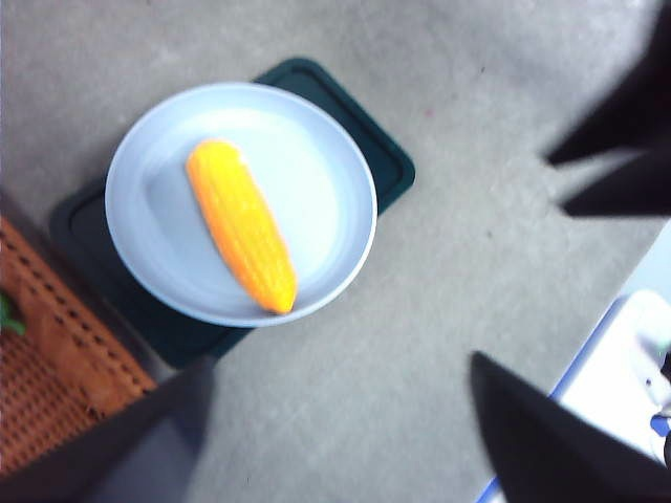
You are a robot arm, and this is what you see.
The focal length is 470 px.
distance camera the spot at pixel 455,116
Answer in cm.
47.6 cm or so.
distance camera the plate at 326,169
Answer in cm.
41.4 cm or so.
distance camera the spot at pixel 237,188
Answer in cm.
35.8 cm or so.
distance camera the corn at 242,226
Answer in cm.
34.9 cm or so.
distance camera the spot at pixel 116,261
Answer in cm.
35.0 cm or so.
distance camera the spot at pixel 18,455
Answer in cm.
29.4 cm or so.
